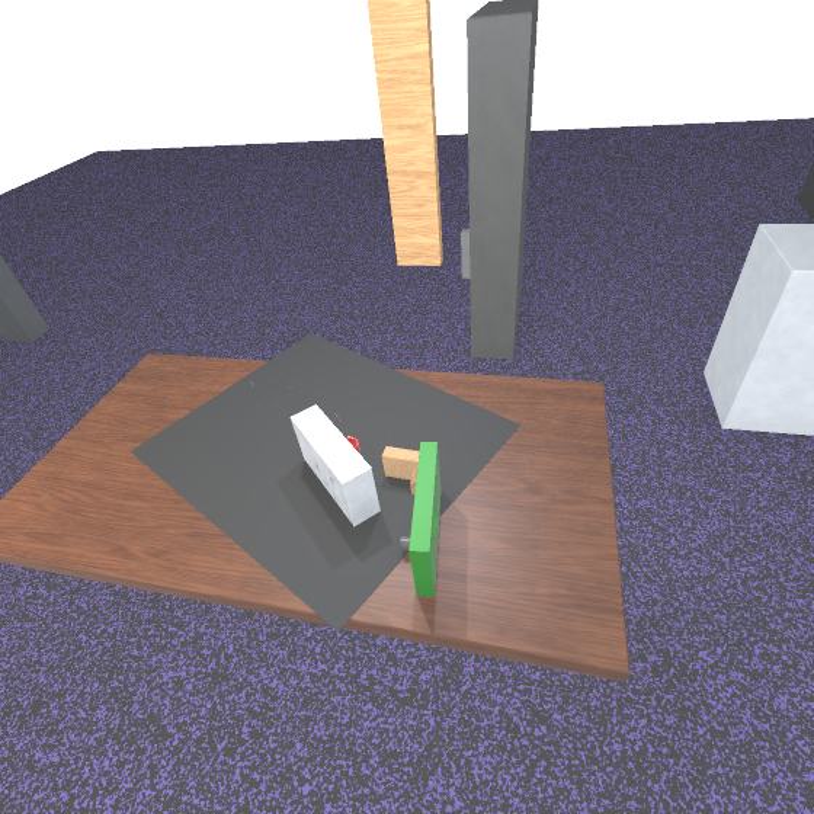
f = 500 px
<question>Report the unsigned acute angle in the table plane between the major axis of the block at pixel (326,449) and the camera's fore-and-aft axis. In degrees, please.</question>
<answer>Around 29°.</answer>
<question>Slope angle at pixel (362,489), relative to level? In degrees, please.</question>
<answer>Around 90°.</answer>
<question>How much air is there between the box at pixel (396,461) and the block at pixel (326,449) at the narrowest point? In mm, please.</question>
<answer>Around 42 millimeters.</answer>
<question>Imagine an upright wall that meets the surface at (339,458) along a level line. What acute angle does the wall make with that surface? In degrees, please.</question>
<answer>Around 90°.</answer>
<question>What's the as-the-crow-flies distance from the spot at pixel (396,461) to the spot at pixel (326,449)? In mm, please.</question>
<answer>Around 111 millimeters.</answer>
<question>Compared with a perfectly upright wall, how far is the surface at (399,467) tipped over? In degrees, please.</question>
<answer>Around 0°.</answer>
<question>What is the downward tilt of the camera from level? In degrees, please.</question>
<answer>Around 41°.</answer>
